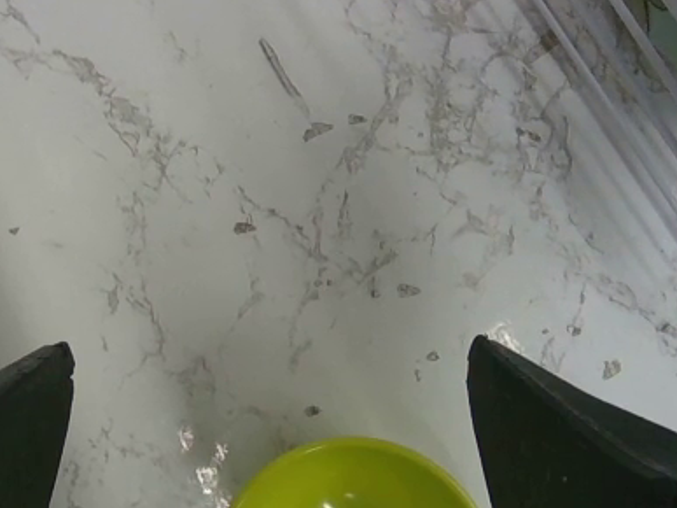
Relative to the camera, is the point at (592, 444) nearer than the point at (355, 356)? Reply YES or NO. YES
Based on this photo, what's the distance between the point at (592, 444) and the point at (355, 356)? Around 23.9 centimeters.
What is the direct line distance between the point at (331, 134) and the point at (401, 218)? About 5.5 centimeters.
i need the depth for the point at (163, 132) That's 34.1 centimeters.
